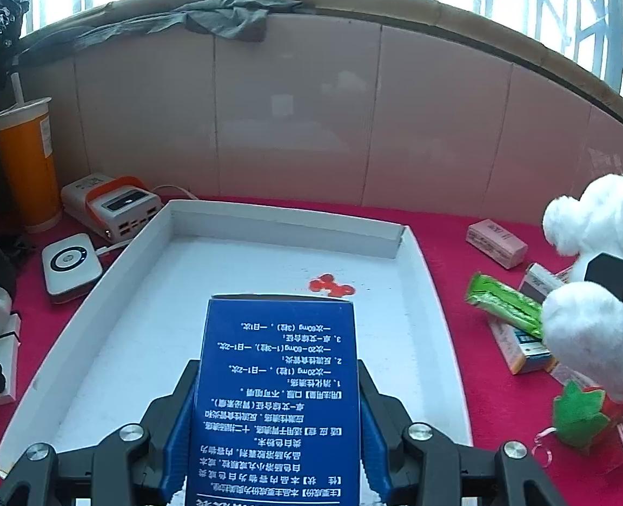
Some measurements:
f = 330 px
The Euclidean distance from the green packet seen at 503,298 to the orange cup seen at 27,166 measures 0.508 m.
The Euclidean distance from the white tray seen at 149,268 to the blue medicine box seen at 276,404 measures 0.241 m.
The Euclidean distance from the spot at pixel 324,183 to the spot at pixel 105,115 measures 0.304 m.
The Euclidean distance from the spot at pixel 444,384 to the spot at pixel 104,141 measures 0.462 m.
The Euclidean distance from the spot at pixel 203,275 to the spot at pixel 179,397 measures 0.214 m.
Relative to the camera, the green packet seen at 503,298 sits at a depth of 0.251 m.
